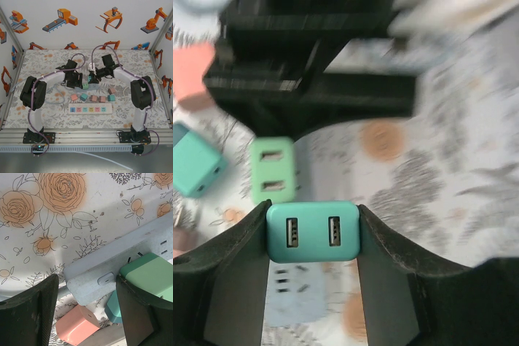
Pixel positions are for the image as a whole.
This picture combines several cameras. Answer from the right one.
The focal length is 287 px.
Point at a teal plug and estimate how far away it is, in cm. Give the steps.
Position in the image: (313, 232)
Opposite edges: (312, 201), (314, 261)
Span in pixels = sqrt((314 - 312)^2 + (261 - 201)^2) = 60 px
Real span ≈ 2.5 cm
Distance = focal length * real span / span in pixels = 287 * 2.5 / 60 = 12.0 cm
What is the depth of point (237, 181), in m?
0.23
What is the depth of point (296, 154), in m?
0.25
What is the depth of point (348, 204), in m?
0.12
